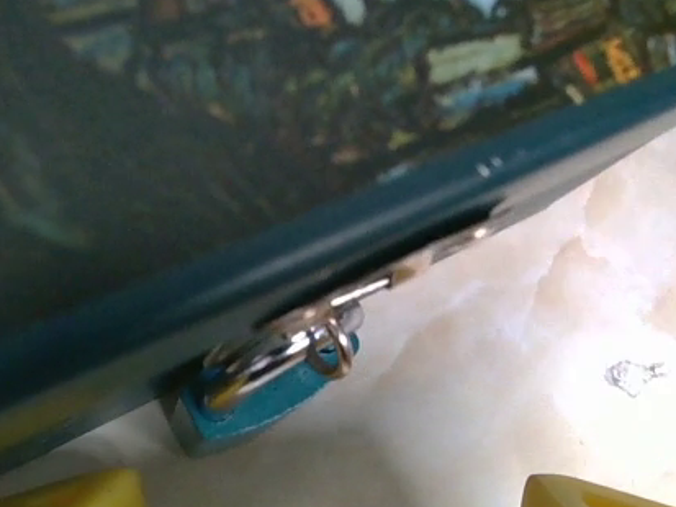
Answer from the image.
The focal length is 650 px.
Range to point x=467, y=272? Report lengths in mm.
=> Somewhere near 127 mm.
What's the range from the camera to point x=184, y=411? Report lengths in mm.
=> About 86 mm from the camera.
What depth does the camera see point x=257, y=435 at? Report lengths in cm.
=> That's 10.0 cm.
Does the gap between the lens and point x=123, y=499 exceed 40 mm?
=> Yes
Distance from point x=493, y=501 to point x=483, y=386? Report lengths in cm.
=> It comes to 2.0 cm.
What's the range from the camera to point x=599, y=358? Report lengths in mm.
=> Approximately 131 mm.
